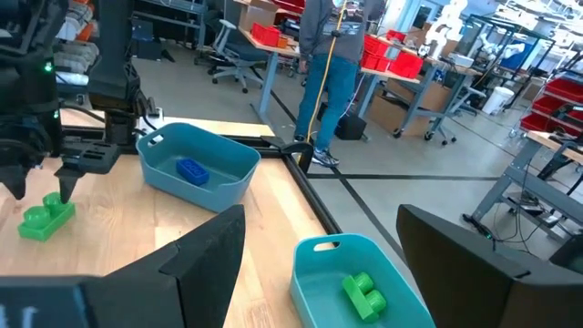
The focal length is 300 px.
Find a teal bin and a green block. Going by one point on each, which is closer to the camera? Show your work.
Teal bin: pixel (230, 159), depth ≈ 60.6 cm
Green block: pixel (47, 217), depth ≈ 39.0 cm
Compare the depths: 39.0 < 60.6
Closer: green block
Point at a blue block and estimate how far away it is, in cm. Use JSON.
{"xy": [193, 172], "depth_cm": 56.7}
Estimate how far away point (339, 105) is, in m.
2.28
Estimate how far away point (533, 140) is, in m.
2.04
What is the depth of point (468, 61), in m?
3.19
